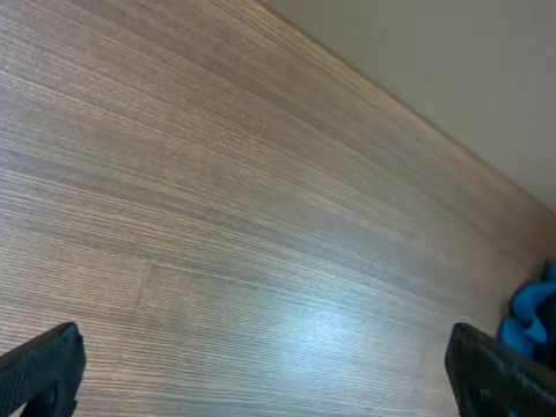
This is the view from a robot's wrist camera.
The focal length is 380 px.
**please estimate depth for the surface at (330, 236)**
16.4 in.

**How far does the surface at (344, 365) lie from the point of view of this shot?**
16.3 in.

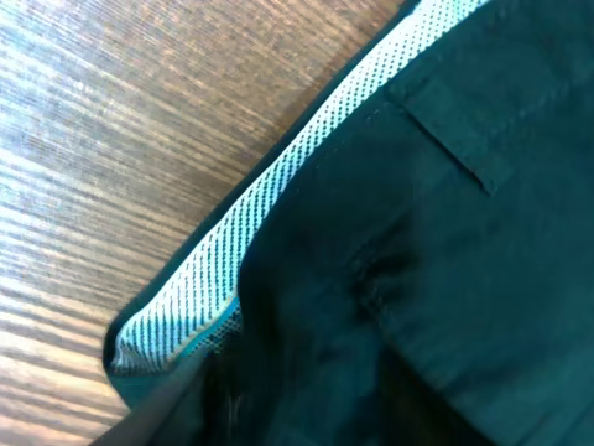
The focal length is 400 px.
**please estimate depth for the surface at (542, 404)**
6.7 in.

**How far does the surface at (61, 24) lie from the point of view of this shot?**
3.4 in.

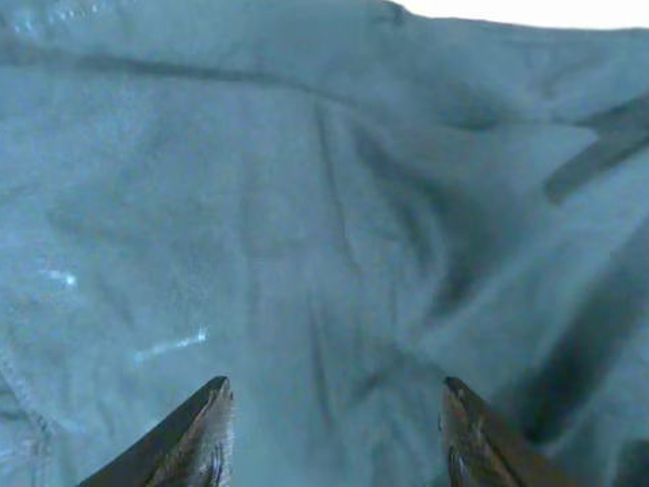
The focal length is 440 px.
**please estimate depth for the surface at (27, 236)**
6.5 in.

**How far does the surface at (107, 39) lie from the point of view of this shot?**
6.5 in.

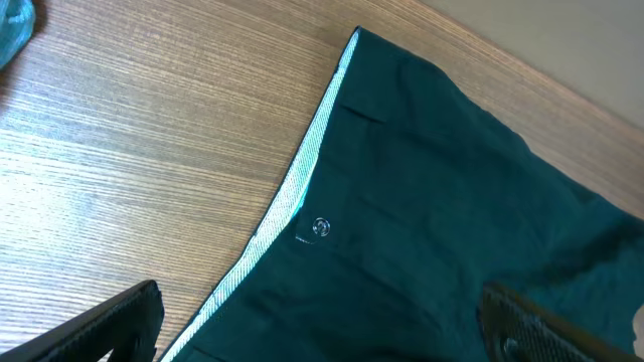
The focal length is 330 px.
**please estimate depth for the surface at (526, 308)**
2.9 in.

**How far does the surface at (616, 185) lie from the point of view of this shot?**
17.8 in.

